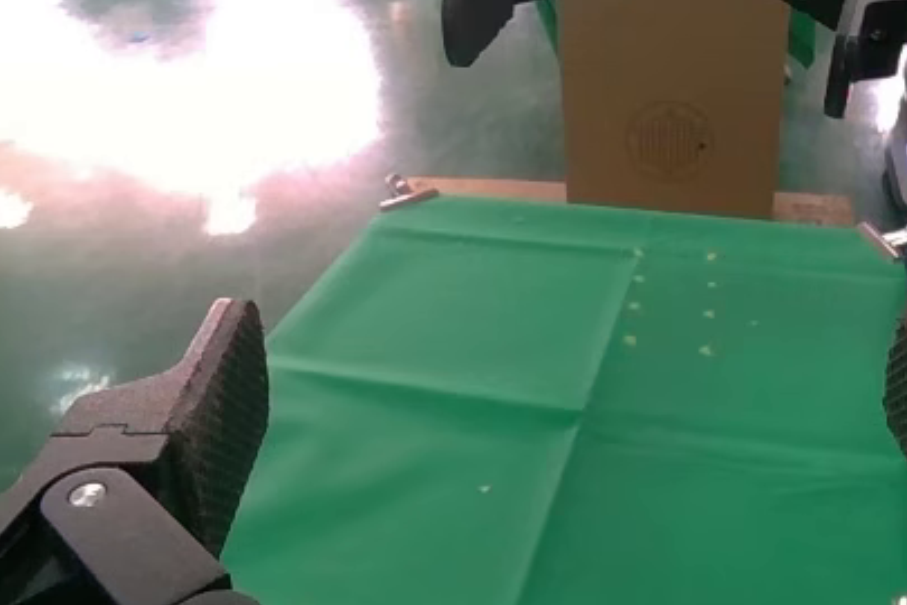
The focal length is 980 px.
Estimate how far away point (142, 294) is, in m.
2.132
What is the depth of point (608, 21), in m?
1.544
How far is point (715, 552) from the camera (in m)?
0.678
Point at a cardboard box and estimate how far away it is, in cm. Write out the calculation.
Location: (672, 52)
Edge pixels: (563, 89), (780, 105)
Apparent size = sqrt((780 - 563)^2 + (105 - 89)^2) = 218 px
Actual size: about 35.3 cm
Depth = focal length * actual size / apparent size = 980 * 35.3 / 218 = 158.7 cm
